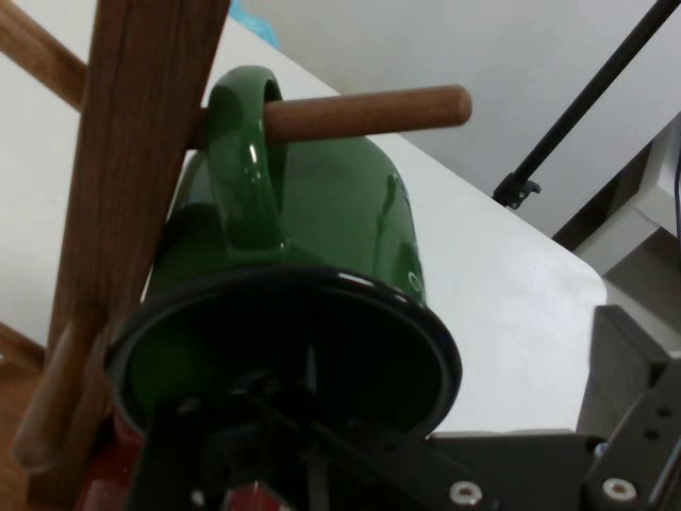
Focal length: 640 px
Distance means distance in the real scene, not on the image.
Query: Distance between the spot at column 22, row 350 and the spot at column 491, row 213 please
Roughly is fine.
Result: The real-world distance between the spot at column 22, row 350 and the spot at column 491, row 213 is approximately 47 centimetres.
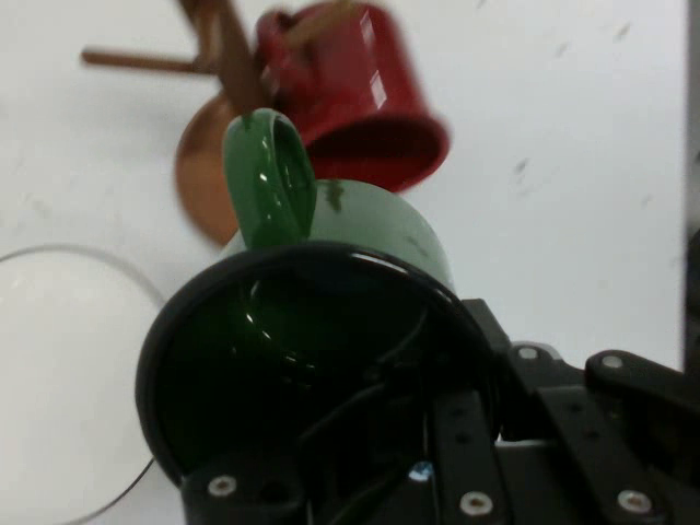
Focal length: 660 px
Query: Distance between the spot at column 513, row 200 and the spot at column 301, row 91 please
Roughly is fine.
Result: The real-world distance between the spot at column 513, row 200 and the spot at column 301, row 91 is approximately 17 centimetres.
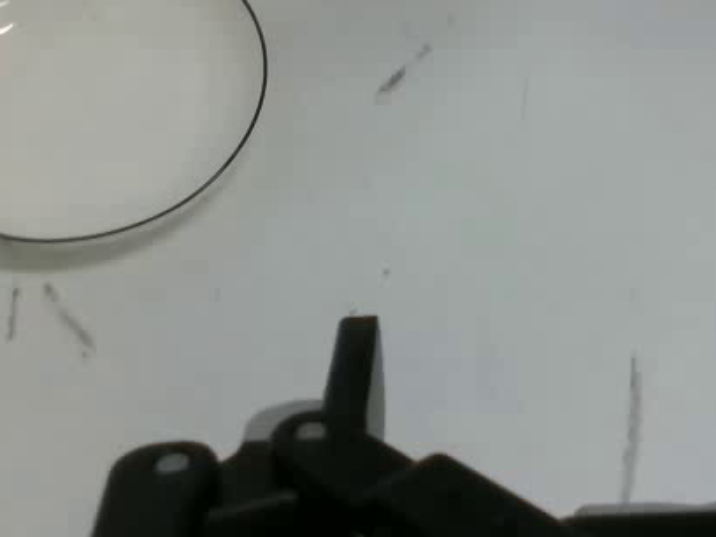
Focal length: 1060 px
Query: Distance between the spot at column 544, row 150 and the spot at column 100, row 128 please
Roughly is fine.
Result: The real-world distance between the spot at column 544, row 150 and the spot at column 100, row 128 is approximately 23 centimetres.
